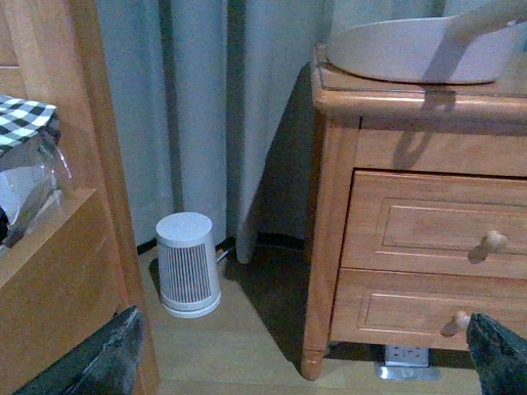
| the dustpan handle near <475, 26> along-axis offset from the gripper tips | 14.0 inches |
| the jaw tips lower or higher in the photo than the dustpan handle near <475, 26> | lower |
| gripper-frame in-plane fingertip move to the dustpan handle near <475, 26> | 7.4 inches to the right / 2.1 inches up |
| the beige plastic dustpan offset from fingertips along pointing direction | 15.6 inches |
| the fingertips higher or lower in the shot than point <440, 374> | higher |
